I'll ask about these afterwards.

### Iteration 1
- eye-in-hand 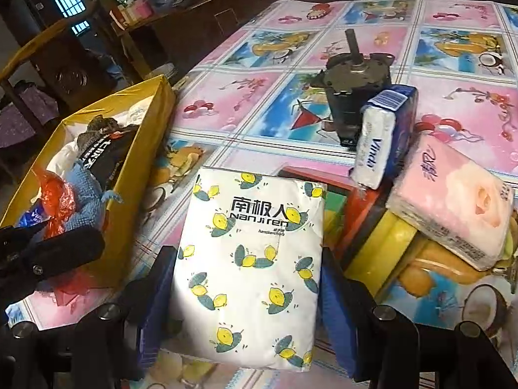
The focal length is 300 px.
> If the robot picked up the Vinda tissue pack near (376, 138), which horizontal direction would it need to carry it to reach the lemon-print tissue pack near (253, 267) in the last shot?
Left

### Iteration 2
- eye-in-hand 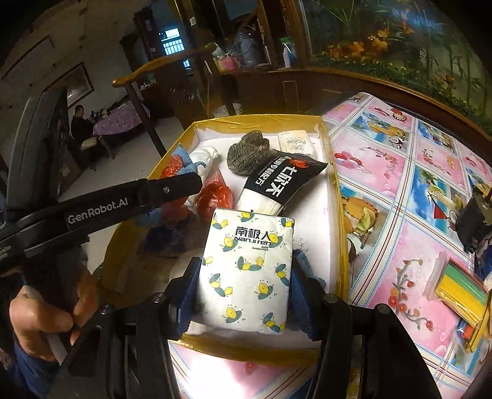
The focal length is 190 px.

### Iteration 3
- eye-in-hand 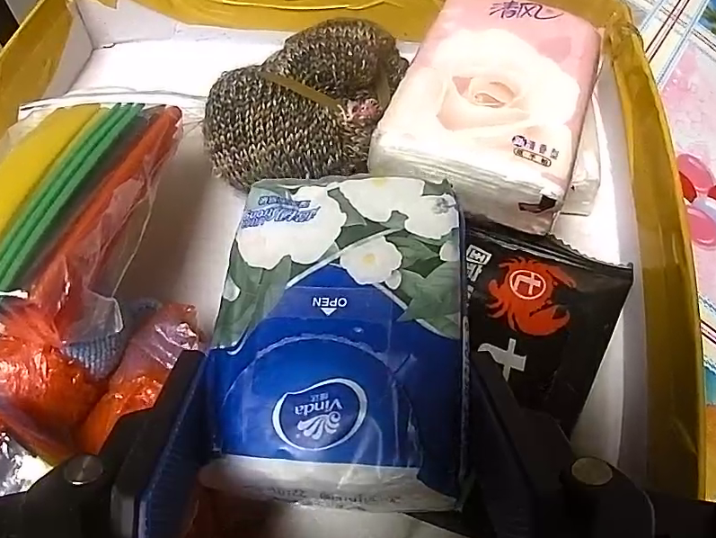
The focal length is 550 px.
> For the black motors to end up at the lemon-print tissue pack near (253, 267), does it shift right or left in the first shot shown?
Left
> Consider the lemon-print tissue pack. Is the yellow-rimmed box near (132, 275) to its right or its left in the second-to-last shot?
Left
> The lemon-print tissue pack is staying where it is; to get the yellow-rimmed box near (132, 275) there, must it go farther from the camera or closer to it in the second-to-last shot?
Closer
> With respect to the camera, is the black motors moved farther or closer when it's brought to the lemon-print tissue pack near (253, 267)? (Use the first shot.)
Closer
